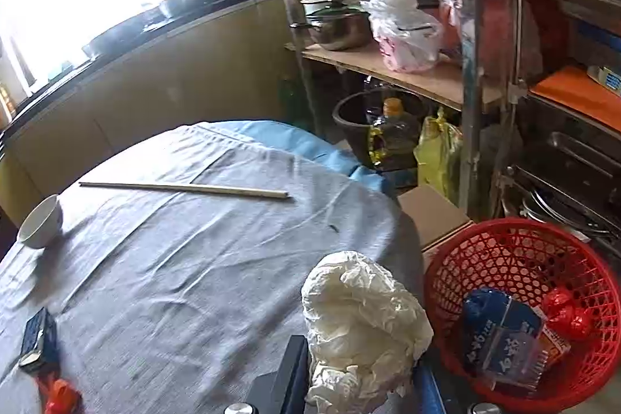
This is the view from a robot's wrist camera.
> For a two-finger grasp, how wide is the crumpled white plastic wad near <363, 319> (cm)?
3.9
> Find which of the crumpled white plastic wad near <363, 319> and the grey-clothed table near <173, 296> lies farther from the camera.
grey-clothed table
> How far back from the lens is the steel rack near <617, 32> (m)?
0.399
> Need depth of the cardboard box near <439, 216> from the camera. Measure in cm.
60.3
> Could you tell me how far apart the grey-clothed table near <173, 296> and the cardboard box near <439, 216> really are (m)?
0.441
